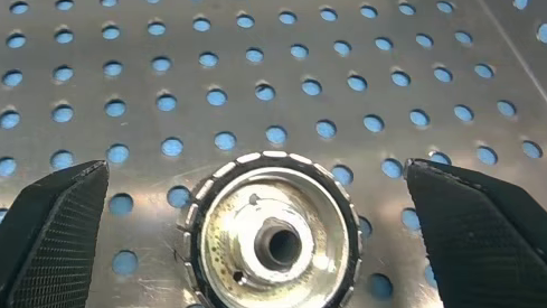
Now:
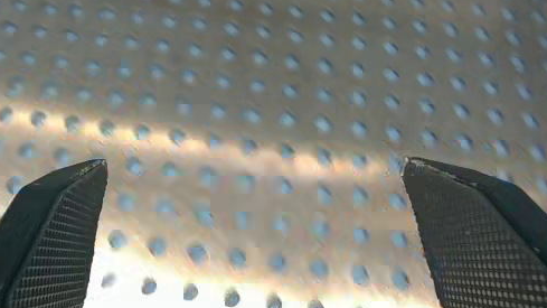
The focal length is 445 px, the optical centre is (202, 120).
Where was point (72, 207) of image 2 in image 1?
on the gripper
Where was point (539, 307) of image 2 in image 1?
on the gripper
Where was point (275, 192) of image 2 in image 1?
hidden
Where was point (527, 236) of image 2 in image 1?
on the gripper
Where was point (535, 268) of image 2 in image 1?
on the gripper
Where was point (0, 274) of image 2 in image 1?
on the gripper
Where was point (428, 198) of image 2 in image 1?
on the gripper
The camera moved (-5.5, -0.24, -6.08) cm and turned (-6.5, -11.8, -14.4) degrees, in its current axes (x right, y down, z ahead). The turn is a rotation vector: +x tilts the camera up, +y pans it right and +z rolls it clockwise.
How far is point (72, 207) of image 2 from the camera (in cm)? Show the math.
In image 1: it moves with the camera, so can't triangulate
Depth by eye ~ 8.1 cm
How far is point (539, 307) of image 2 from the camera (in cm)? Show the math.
In image 1: it moves with the camera, so can't triangulate
Depth by eye ~ 6.1 cm
